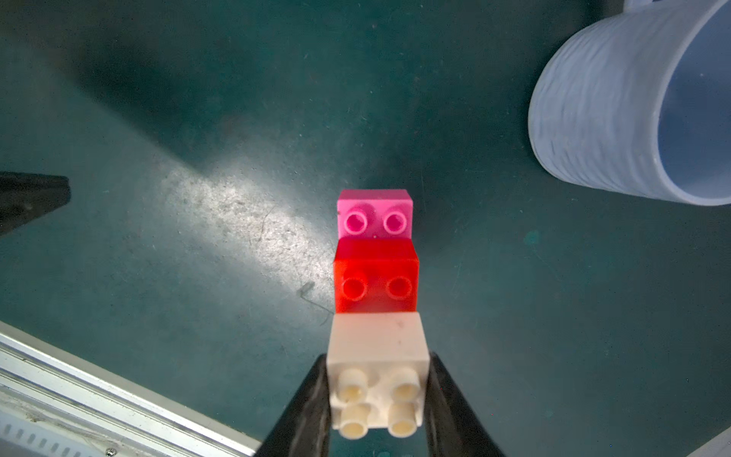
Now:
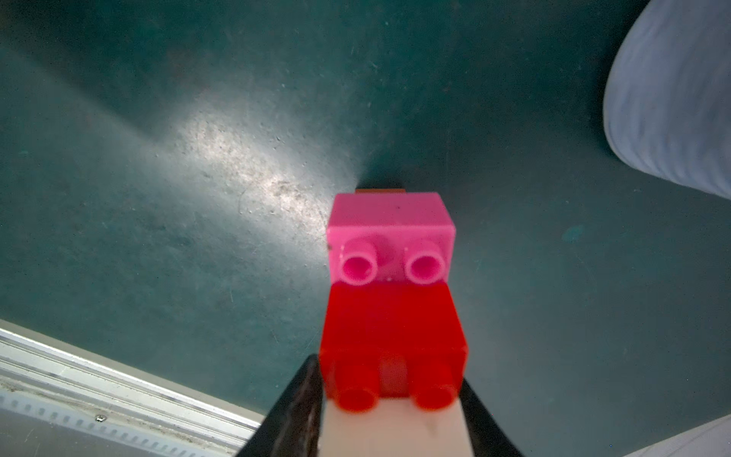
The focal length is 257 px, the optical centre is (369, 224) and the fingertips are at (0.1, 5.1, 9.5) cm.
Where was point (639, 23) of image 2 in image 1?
[540, 81]
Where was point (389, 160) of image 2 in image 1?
[378, 184]
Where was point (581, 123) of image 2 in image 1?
[519, 151]
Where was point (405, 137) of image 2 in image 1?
[389, 167]
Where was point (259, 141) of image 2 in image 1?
[281, 175]
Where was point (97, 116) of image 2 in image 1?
[166, 162]
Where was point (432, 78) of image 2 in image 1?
[405, 125]
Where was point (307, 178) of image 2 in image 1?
[316, 202]
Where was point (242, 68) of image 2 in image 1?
[273, 125]
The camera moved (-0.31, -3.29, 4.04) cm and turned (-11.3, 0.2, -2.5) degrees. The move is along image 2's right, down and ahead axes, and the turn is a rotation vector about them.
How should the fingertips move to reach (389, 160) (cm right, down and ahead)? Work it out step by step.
Same point in image 1: (378, 184)
Lens distortion: small
Without the rotation = (378, 184) rotated by (11.3, -0.2, 2.5) degrees = (381, 130)
Parallax in y = 130 - 160 = -30 px
Pixels from centre = 130 - 224 = -94 px
Depth = (focal length * move down - pixels from centre * move ahead) / parallax = (257 * (-3.29) - (-94) * 4.04) / (-30) = (-845.53 - (-379.76)) / (-30) = -465.77 / (-30) = 15.5 cm
Right of the camera ~ 1.2 cm
Down from the camera ~ -3.6 cm
Offset = (right, down, depth) - fingertips = (1.2, -3.6, 15.5) - (0.1, 5.1, 9.5) = (1.1, -8.7, 6.0) cm
If I closed now, would that point be between the fingertips? no
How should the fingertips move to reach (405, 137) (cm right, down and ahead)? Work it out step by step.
Same point in image 1: (389, 167)
Lens distortion: small
Without the rotation = (389, 167) rotated by (11.3, -0.2, 2.5) degrees = (393, 112)
Parallax in y = 112 - 137 = -25 px
Pixels from centre = 112 - 224 = -112 px
Depth = (focal length * move down - pixels from centre * move ahead) / parallax = (257 * (-3.29) - (-112) * 4.04) / (-25) = (-845.53 - (-452.48)) / (-25) = -393.05 / (-25) = 15.7 cm
Right of the camera ~ 2.2 cm
Down from the camera ~ -5.0 cm
Offset = (right, down, depth) - fingertips = (2.2, -5.0, 15.7) - (0.1, 5.1, 9.5) = (2.1, -10.1, 6.2) cm
If I closed now, would that point be between the fingertips? no
